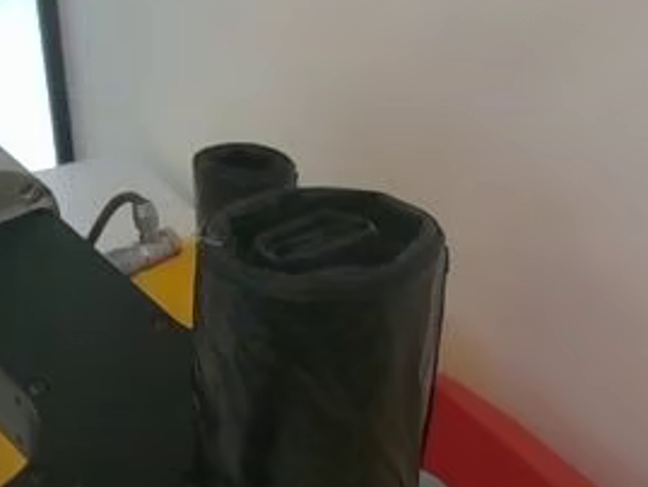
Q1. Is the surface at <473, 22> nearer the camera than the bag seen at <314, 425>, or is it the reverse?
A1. the bag seen at <314, 425>

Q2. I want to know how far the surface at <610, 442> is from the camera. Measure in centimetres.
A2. 42.0 cm

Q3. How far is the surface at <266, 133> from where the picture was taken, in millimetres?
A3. 641 mm

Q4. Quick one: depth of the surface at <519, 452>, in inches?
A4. 16.0 in

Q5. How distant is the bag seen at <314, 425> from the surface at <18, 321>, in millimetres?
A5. 100 mm

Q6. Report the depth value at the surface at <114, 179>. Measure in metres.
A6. 0.816 m

